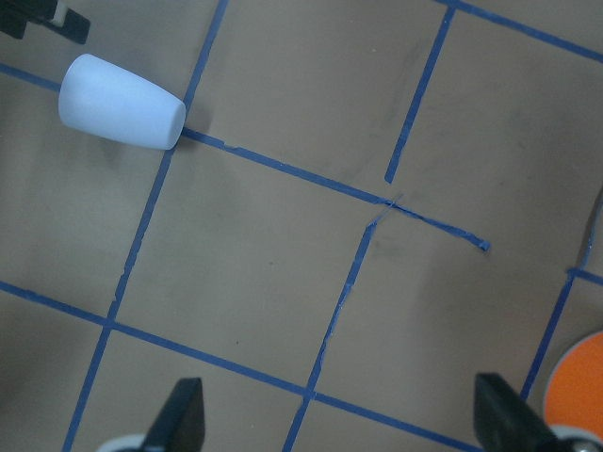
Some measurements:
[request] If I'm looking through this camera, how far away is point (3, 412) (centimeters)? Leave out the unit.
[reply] 51.0
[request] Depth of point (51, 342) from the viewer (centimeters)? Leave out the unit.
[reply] 50.6
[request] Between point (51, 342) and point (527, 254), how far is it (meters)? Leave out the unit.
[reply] 0.557
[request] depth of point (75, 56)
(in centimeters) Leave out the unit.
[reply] 49.3
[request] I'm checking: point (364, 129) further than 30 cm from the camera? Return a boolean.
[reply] true
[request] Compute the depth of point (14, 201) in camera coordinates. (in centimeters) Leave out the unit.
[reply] 49.9
